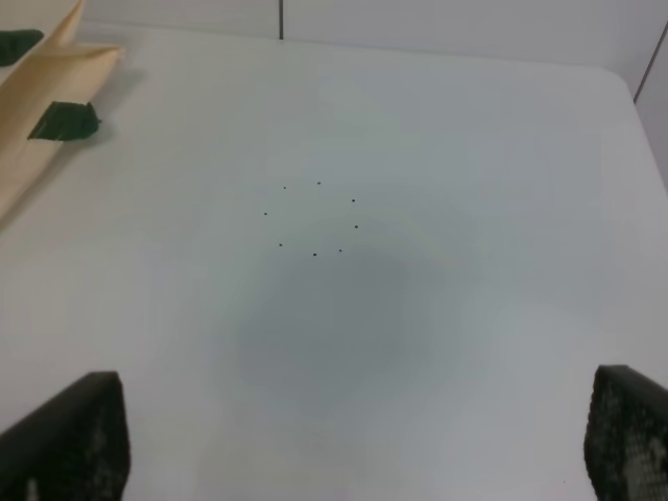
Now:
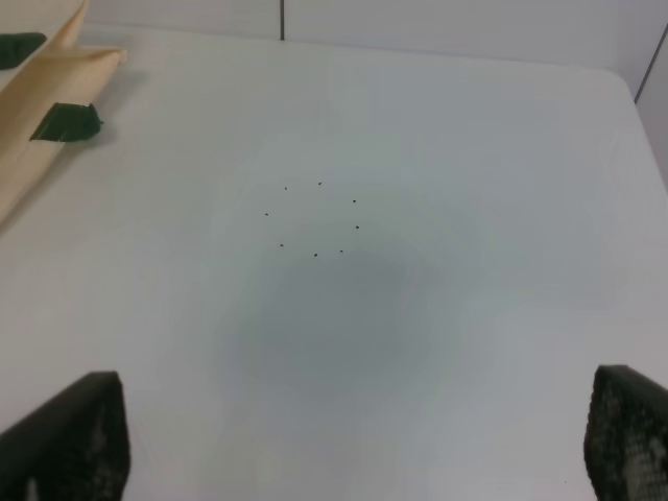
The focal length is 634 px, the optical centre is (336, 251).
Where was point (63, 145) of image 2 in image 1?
[61, 144]
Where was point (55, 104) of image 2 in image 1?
[53, 103]
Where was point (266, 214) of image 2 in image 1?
[265, 213]
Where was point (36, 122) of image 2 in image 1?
[33, 121]
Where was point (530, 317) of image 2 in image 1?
[529, 317]
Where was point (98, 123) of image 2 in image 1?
[96, 122]
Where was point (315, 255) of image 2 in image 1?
[314, 255]
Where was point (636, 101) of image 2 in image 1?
[635, 101]
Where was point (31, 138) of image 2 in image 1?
[29, 137]
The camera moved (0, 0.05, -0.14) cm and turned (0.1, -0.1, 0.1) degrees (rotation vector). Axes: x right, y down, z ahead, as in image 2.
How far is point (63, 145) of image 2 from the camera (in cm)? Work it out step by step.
Match in image 1: (61, 144)
Lens distortion: small
Without the rotation = (61, 144) rotated by (-0.1, 0.1, -0.1) degrees = (62, 146)
Shift in x = 62 - 63 = -1 px, too small to triangulate
Depth by eye ≈ 57.3 cm
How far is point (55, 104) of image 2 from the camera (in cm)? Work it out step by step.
Match in image 1: (53, 103)
Lens distortion: small
Without the rotation = (53, 103) rotated by (-0.1, 0.1, -0.1) degrees = (54, 105)
Shift in x = 54 - 55 = -1 px, too small to triangulate
Depth by eye ≈ 56.4 cm
